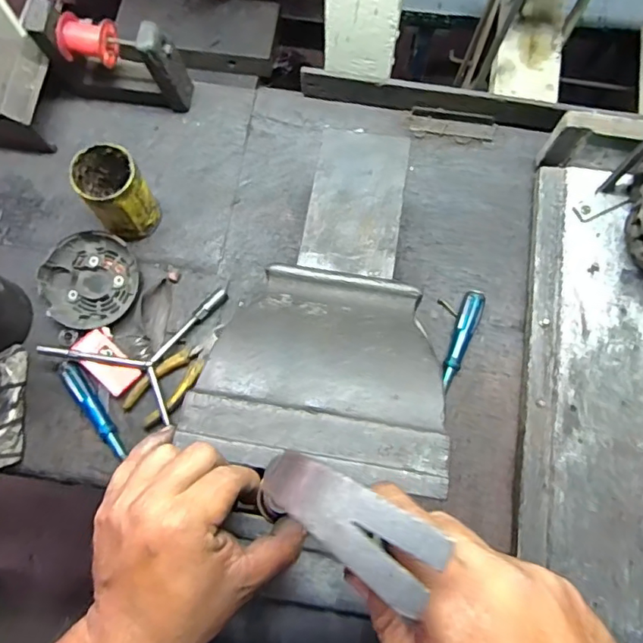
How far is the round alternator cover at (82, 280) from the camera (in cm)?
67.8
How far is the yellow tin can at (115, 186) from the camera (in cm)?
66.0
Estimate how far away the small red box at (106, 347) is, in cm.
64.8
